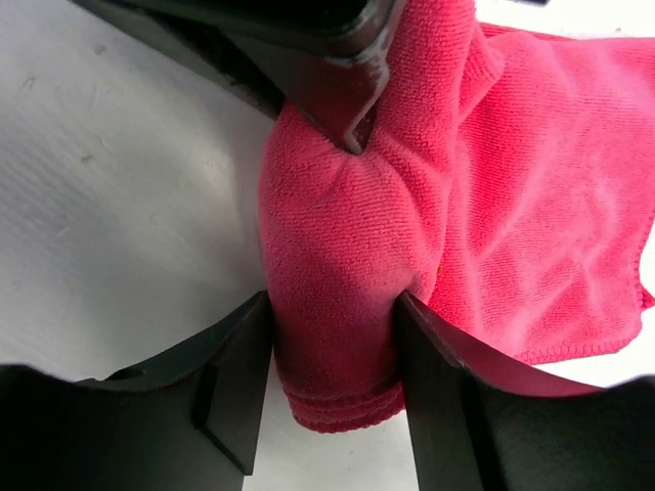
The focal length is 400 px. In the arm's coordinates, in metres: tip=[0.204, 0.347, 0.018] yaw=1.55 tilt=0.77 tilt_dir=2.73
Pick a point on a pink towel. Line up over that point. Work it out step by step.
Pink towel: at (496, 199)
Going straight down, the gripper lands at: (331, 300)
Gap right in the picture ≈ 0.065 m
Gap up in the picture ≈ 0.035 m
Picture right, in the arm's axes = (cos(yaw), sin(yaw)) = (cos(1.55), sin(1.55)) = (0.021, 1.000)
Picture up, in the arm's axes = (-sin(yaw), cos(yaw)) = (-1.000, 0.021)
Move = gap right × picture right + gap up × picture up = 0.065 × (0.021, 1.000) + 0.035 × (-1.000, 0.021) = (-0.034, 0.066) m
Goal = tip + move = (0.204, 0.347) + (-0.034, 0.066) = (0.170, 0.413) m
Length of the move = √((-0.034)² + 0.066²) = 0.074 m
Lined up to begin with (within 0.02 m)? 0.074 ≥ 0.02, so no
